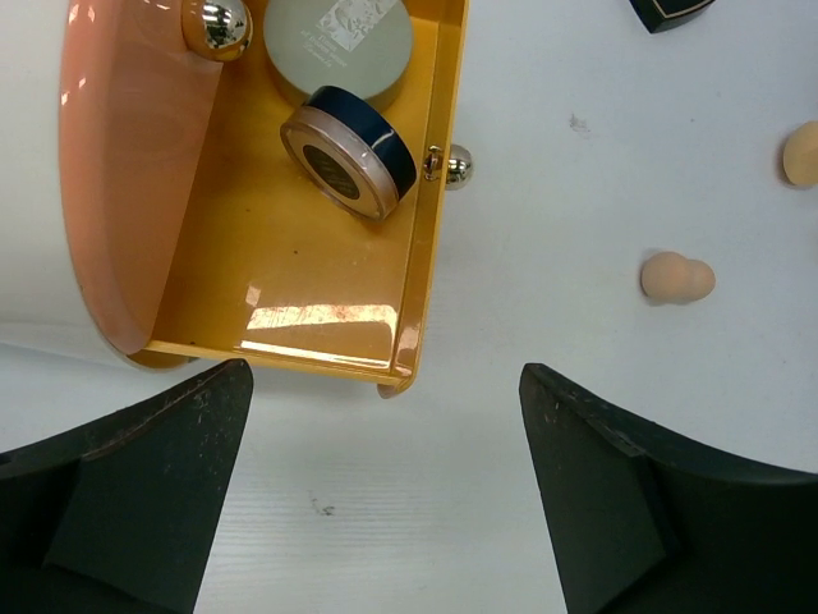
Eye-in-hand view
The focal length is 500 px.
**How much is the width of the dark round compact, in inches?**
The dark round compact is approximately 2.3 in in width.

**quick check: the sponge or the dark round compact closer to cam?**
Looking at the sponge and the dark round compact, the camera sits closer to the dark round compact.

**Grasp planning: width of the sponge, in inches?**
The width across the sponge works out to 1.5 in.

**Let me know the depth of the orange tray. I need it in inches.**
From the lens, the orange tray is about 10.3 in away.

